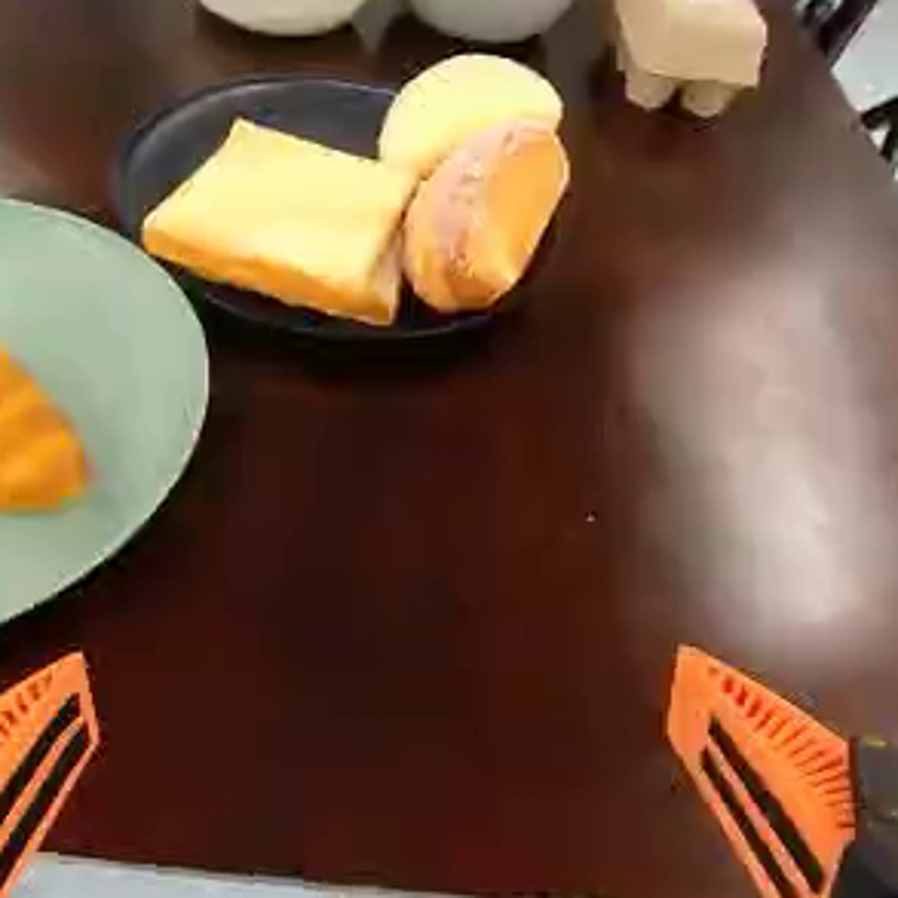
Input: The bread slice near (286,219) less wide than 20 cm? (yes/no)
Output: Yes
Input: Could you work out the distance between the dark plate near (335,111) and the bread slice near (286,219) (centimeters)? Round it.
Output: Best guess: 17 cm.
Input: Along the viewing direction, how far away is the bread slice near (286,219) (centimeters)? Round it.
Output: It's roughly 36 cm from the lens.
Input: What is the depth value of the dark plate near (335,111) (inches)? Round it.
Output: 19 in.
